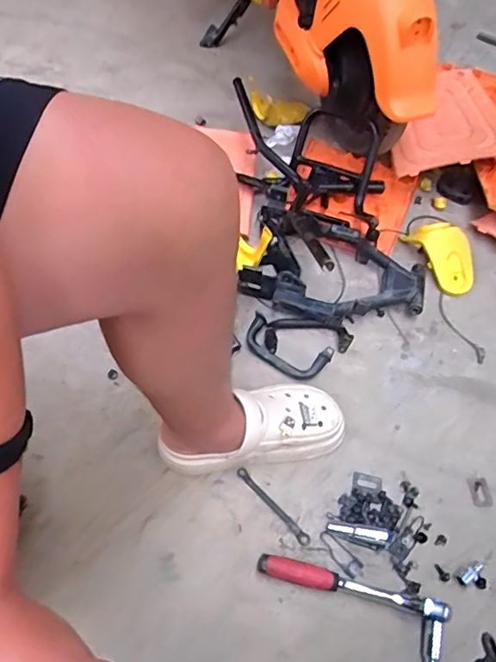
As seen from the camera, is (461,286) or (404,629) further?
(461,286)

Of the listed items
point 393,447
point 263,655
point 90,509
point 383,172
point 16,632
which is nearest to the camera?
point 16,632

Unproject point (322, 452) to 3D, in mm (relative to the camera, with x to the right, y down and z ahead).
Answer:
(112, 183, 789)

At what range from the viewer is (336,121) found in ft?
3.804

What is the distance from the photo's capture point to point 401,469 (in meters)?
0.802

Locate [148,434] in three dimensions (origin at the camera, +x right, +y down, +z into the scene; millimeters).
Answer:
(-151, 156, 796)

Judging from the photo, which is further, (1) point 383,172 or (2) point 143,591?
(1) point 383,172

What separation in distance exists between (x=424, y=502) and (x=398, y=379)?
8.39 inches

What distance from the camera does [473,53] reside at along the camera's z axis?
5.606ft

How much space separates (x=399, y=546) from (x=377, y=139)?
31.85 inches

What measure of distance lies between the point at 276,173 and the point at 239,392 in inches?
21.30

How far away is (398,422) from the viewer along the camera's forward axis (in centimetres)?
84.4

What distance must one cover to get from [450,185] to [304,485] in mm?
824

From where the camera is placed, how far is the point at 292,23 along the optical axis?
42.41 inches

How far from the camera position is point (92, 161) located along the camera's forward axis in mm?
338

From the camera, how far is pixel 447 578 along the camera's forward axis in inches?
27.93

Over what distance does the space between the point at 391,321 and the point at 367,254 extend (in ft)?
0.483

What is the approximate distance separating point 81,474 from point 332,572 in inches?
14.55

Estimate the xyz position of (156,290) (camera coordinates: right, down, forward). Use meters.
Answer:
(-0.067, -0.030, 0.384)

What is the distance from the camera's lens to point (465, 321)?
0.993 m

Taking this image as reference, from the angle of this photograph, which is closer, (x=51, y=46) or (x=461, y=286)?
(x=461, y=286)

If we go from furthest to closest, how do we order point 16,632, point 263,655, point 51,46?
point 51,46 → point 263,655 → point 16,632

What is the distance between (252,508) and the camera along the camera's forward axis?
0.742 meters
